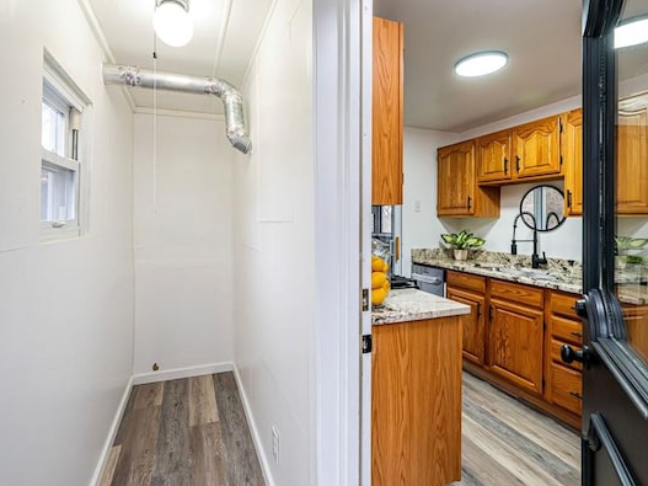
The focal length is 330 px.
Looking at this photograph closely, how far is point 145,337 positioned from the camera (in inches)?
112

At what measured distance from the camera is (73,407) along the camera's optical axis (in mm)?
1390

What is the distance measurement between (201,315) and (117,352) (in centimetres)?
85

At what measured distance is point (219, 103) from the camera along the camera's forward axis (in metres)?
2.75

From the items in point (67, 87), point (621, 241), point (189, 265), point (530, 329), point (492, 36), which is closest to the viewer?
point (621, 241)

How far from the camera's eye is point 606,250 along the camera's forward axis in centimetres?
71

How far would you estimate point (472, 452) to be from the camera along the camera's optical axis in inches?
78.4

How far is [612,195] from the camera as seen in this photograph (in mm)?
691

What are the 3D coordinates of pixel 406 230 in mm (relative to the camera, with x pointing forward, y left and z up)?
(3836, -934, 144)

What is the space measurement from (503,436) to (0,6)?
3.04m

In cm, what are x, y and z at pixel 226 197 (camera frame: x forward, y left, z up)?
(306, 92, 43)

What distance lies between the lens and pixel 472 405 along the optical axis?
253 cm

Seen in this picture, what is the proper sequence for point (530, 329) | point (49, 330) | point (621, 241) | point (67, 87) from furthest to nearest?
point (530, 329) → point (67, 87) → point (49, 330) → point (621, 241)

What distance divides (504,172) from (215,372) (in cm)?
327

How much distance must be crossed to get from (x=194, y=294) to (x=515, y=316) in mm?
2692

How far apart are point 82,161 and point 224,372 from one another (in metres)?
2.19

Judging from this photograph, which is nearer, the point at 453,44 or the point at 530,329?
the point at 453,44

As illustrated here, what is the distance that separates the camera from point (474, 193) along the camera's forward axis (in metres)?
3.47

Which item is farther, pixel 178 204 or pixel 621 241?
pixel 178 204

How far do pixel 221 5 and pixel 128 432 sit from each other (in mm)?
2586

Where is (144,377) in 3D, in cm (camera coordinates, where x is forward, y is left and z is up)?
(283, 157, -116)

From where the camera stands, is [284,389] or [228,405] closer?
[284,389]

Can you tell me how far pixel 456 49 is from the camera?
6.81 feet
